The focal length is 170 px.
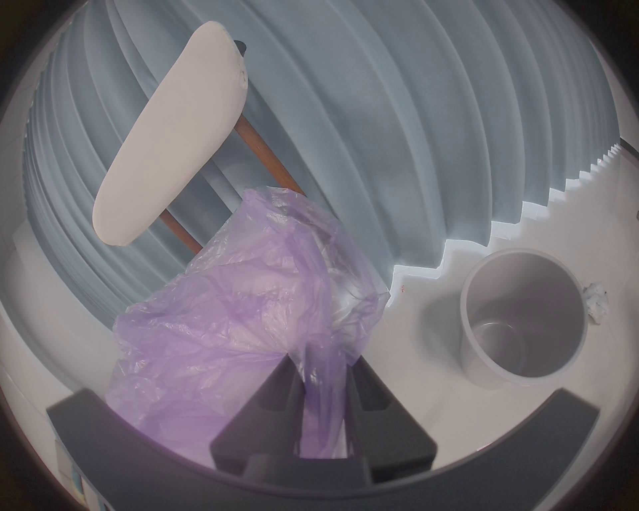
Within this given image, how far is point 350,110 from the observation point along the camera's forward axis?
313 millimetres

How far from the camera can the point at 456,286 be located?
44.8 cm

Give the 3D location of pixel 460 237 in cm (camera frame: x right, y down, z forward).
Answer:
(50.3, -6.5, 51.0)

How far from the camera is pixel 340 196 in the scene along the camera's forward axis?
0.366 m

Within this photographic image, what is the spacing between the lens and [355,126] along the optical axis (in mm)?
338

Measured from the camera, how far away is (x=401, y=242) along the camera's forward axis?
516 millimetres

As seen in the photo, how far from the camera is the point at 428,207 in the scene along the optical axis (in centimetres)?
38.3

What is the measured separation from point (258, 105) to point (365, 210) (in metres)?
0.358

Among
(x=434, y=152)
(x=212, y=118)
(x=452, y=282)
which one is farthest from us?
(x=452, y=282)

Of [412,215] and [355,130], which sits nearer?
[355,130]

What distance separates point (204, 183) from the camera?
1.318 ft

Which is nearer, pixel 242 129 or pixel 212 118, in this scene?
pixel 212 118

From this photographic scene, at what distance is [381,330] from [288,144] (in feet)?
1.818

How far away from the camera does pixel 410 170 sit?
0.343 meters

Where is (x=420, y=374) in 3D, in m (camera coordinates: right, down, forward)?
(0.256, 0.300, 0.344)

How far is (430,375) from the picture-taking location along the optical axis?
12.96 inches

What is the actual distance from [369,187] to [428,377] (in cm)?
52.1

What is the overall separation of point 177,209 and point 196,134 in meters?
0.280

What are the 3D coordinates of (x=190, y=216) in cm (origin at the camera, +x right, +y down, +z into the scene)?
(-38.0, -11.5, 42.9)

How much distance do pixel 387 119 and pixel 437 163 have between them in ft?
0.742

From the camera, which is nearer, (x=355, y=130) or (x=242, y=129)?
(x=242, y=129)

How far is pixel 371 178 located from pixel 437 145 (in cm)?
21.3

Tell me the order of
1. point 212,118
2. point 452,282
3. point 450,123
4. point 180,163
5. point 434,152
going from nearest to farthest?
1. point 212,118
2. point 180,163
3. point 450,123
4. point 434,152
5. point 452,282
